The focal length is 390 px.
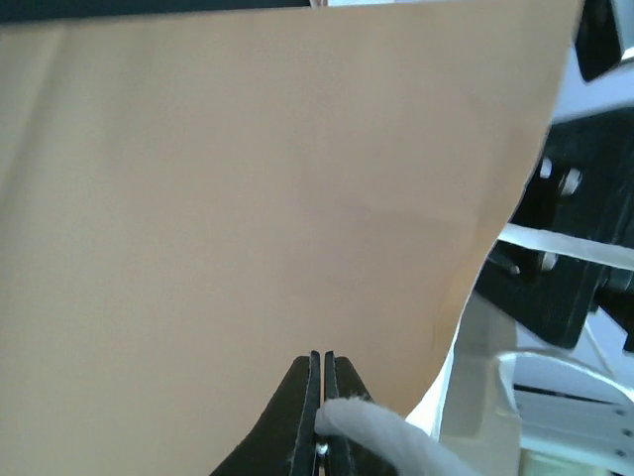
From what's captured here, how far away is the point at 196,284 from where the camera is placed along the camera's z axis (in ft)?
0.544

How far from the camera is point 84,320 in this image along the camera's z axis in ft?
0.584

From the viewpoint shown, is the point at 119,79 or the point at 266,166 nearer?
the point at 266,166

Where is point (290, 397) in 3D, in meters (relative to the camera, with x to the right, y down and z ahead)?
(-0.005, 0.028, 0.070)

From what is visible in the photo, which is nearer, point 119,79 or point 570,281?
point 570,281

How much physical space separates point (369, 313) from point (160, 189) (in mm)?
111

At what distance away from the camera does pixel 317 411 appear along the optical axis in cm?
6.8

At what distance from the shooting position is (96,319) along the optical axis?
6.96 inches

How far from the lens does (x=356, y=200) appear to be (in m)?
0.147

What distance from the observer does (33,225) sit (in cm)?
18.9

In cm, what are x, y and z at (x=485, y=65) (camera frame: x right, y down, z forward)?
(6.2, -6.4, 14.2)

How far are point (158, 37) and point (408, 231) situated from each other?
15.7cm

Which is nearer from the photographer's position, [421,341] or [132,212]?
[421,341]

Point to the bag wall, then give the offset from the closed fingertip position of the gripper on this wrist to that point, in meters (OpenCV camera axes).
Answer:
[248,198], offset (-0.030, -0.051, 0.069)

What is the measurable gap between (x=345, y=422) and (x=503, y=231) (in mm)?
76

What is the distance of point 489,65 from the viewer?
141mm

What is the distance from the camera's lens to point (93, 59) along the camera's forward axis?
197 mm

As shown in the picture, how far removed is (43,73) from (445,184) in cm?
20.8
